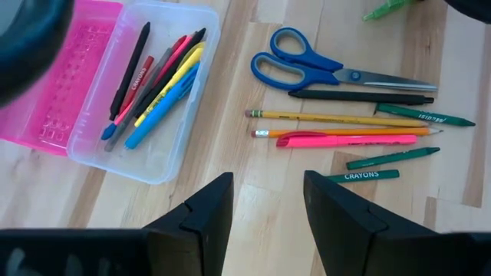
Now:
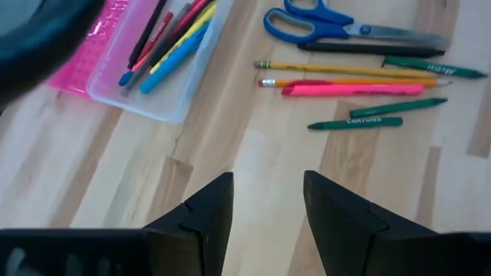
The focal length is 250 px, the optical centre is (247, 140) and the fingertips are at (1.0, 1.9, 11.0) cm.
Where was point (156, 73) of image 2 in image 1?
[141, 126]
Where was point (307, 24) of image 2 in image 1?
[296, 69]
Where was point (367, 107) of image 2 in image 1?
[363, 159]
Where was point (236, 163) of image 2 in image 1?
[234, 218]
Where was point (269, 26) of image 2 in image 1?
[257, 72]
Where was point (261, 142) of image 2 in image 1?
[258, 197]
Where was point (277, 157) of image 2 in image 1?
[276, 213]
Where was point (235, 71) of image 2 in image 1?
[225, 121]
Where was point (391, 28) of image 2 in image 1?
[380, 75]
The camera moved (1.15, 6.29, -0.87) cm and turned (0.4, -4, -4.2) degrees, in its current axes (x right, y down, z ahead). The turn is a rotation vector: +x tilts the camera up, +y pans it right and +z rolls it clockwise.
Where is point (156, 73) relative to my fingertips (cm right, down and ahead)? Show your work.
Same point in image 1: (141, 126)
Lens distortion: small
Without the rotation = (141, 126) rotated by (-0.4, 4, 4.2) degrees = (162, 121)
Parallax in y = 121 - 73 = 48 px
Pixels from centre = 121 - 140 = -19 px
Depth = (focal length * move down - pixels from centre * move ahead) / parallax = (250 * 6.29 - (-19) * (-0.87)) / 48 = (1572.5 - 16.53) / 48 = 1555.97 / 48 = 32.4 cm
Right of the camera = (x - centre x) * depth / focal length = (156 - 247) * 32.4 / 250 = -11.8 cm
Down from the camera = (y - centre y) * depth / focal length = (73 - 140) * 32.4 / 250 = -8.7 cm
Offset = (right, down, depth) - fingertips = (-11.8, -8.7, 32.4) - (1.0, 1.9, 11.0) = (-12.8, -10.6, 21.4) cm
Would the fingertips close on that exact spot? no
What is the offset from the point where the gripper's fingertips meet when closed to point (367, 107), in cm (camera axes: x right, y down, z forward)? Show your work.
Same point in image 1: (363, 159)
Lens distortion: small
Without the rotation = (363, 159) rotated by (-0.4, 4, 4.2) degrees = (383, 171)
Parallax in y = 171 - 107 = 64 px
Pixels from centre = 171 - 140 = 31 px
Depth = (focal length * move down - pixels from centre * move ahead) / parallax = (250 * 6.29 - 31 * (-0.87)) / 64 = (1572.5 - (-26.97)) / 64 = 1599.47 / 64 = 25.0 cm
Right of the camera = (x - centre x) * depth / focal length = (367 - 247) * 25.0 / 250 = 12.0 cm
Down from the camera = (y - centre y) * depth / focal length = (107 - 140) * 25.0 / 250 = -3.3 cm
Offset = (right, down, depth) - fingertips = (12.0, -3.3, 25.0) - (1.0, 1.9, 11.0) = (11.0, -5.2, 14.0) cm
Would the fingertips close on that exact spot? no
